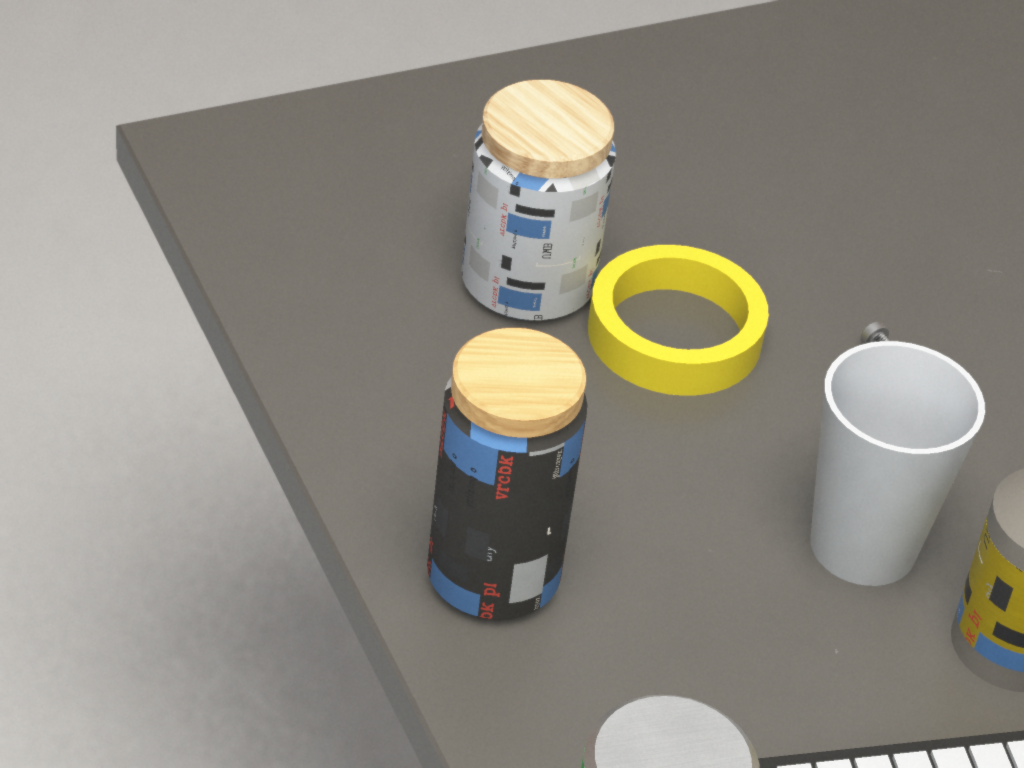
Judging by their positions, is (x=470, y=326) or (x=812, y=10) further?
(x=812, y=10)

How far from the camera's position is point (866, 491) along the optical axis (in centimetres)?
121.7

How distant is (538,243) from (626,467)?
0.13m

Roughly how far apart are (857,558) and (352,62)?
56.44 inches

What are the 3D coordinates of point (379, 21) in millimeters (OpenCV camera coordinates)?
(-140, -383, 2640)

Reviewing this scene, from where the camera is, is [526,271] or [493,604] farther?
[526,271]

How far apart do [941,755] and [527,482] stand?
0.23m

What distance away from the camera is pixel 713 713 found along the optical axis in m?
1.06

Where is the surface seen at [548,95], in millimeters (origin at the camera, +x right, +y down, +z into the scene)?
(20, -156, 1348)

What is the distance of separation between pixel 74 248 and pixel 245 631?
1.621ft

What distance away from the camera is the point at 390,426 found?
1322 millimetres

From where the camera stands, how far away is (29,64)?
253.1cm

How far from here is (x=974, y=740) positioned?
1.19 m

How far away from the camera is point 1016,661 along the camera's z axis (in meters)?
1.21

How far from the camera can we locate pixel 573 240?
1.35 m

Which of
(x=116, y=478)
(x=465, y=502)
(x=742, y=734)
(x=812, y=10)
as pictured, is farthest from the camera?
(x=116, y=478)

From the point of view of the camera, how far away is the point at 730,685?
3.984ft
